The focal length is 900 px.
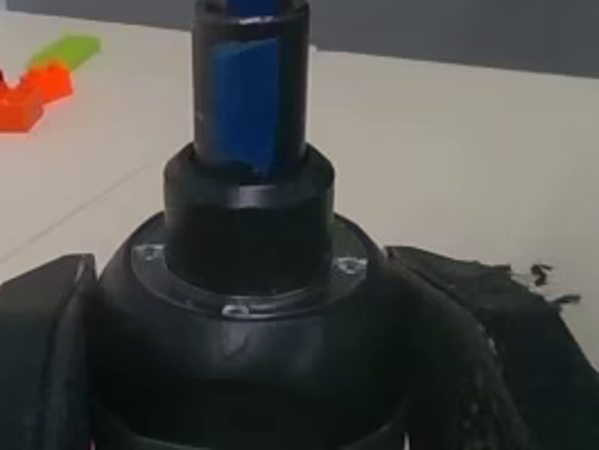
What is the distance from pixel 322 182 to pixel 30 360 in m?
0.03

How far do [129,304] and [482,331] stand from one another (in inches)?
1.27

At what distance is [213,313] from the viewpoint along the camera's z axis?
3.24 inches

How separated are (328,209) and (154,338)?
21 mm

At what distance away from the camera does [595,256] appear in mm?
379

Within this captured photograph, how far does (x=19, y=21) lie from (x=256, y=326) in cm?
72.3

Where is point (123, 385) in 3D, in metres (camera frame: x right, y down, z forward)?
(-0.017, 0.015, 0.084)

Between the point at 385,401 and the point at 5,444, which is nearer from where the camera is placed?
the point at 5,444

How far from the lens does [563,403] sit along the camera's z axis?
0.07m

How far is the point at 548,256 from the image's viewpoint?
1.243ft

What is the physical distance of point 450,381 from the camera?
8.2 cm

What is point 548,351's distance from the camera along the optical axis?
0.246 ft

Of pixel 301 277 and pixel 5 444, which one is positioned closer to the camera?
pixel 5 444

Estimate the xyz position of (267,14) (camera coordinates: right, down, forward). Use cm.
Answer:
(-0.3, -1.8, 7.8)

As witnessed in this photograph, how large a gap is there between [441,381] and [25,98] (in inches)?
18.59

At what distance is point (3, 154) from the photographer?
48.6 cm

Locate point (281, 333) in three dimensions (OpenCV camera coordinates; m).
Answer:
(-0.002, 0.010, 0.081)

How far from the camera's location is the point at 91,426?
87 millimetres

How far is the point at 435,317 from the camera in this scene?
0.09 meters
